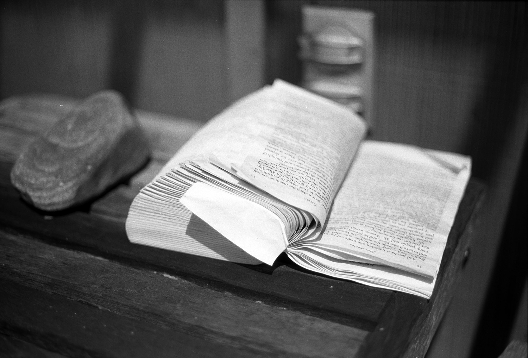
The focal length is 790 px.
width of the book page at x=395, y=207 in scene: 11.1 cm
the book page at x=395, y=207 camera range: 49.9 cm
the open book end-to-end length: 18.4 cm
